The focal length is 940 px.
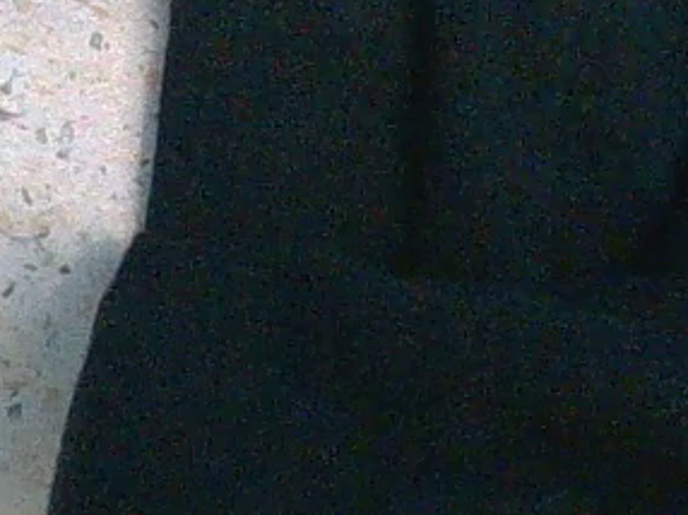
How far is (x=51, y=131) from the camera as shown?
0.125 meters

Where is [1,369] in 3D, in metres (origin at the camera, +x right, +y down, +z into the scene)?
(-0.046, 0.015, 0.121)

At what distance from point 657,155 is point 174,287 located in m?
0.084

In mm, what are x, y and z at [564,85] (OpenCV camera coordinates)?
(33, -26, 155)

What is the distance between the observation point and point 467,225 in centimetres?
14.5

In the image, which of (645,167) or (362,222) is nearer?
(362,222)

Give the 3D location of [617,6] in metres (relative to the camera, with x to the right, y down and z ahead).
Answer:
(0.042, -0.039, 0.160)

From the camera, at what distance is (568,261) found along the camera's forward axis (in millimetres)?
152

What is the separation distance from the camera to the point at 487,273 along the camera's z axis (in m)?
0.145

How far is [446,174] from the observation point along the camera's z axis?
5.71 inches

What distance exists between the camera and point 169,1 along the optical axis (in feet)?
0.432

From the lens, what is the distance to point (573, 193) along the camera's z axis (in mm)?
154

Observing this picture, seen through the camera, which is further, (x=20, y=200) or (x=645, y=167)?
(x=645, y=167)

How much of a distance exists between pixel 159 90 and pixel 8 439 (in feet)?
0.174

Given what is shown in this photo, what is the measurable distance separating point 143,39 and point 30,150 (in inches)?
0.88

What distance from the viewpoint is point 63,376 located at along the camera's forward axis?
125mm

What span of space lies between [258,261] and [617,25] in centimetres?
7.3

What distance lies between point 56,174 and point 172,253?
19 millimetres

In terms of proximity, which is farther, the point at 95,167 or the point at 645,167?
the point at 645,167

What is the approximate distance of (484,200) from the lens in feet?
0.480
